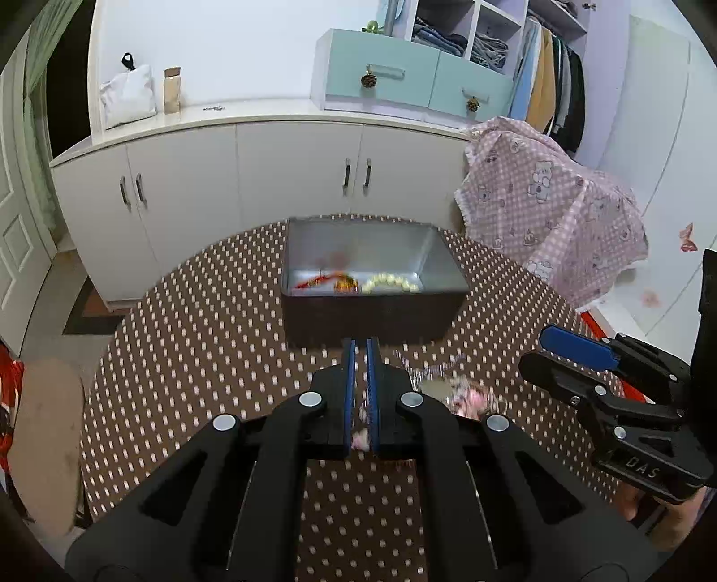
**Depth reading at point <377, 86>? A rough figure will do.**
73 cm

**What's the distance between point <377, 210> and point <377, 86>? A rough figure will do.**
43 cm

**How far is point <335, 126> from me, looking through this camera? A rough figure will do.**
71 cm

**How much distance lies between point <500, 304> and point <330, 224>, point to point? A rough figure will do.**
21 cm

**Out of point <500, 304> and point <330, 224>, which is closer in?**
Point <330, 224>

